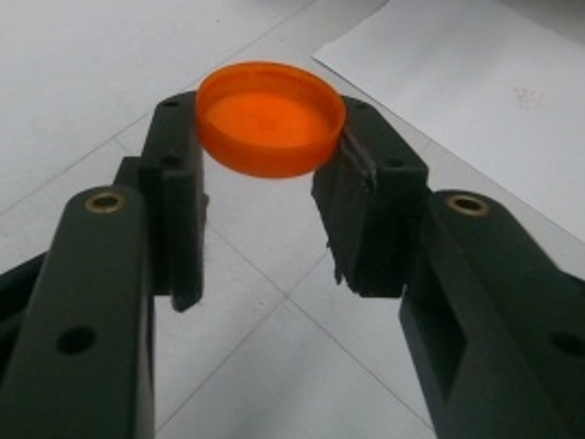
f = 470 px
object width the orange round cap - 1.3 inches
